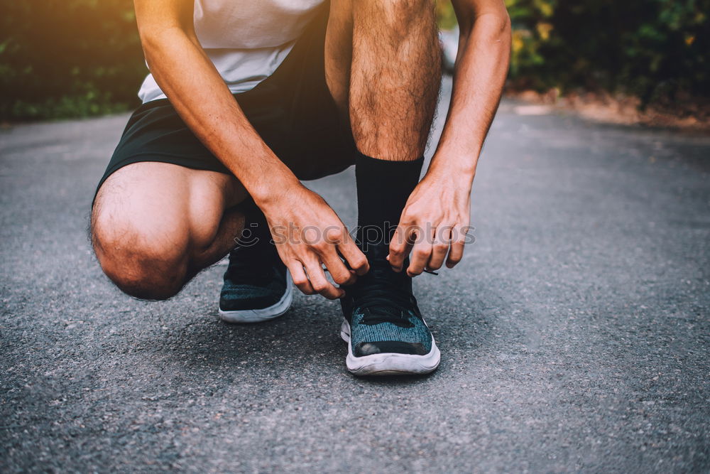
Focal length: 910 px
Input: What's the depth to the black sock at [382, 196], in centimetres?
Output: 105.9 centimetres
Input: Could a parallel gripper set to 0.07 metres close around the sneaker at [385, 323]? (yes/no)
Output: No
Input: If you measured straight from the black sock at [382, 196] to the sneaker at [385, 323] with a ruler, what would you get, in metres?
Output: 0.148 metres
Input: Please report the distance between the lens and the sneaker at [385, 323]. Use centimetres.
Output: 103.1 centimetres
